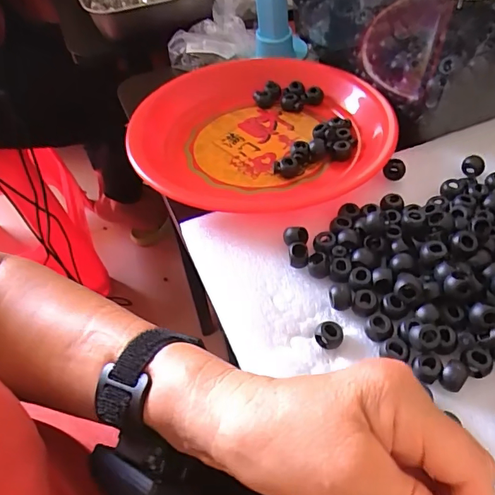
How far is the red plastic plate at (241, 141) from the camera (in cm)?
40.7
